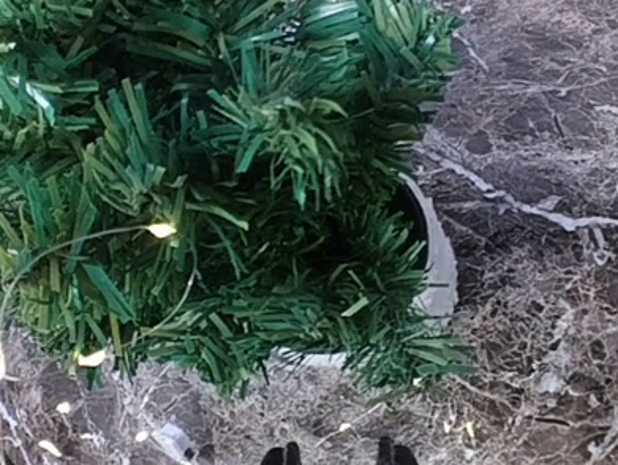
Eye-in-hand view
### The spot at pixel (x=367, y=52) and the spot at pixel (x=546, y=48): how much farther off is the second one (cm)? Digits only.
16.3

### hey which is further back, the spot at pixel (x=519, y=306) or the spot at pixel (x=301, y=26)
spot at pixel (x=519, y=306)

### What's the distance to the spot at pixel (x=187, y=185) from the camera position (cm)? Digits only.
11.3

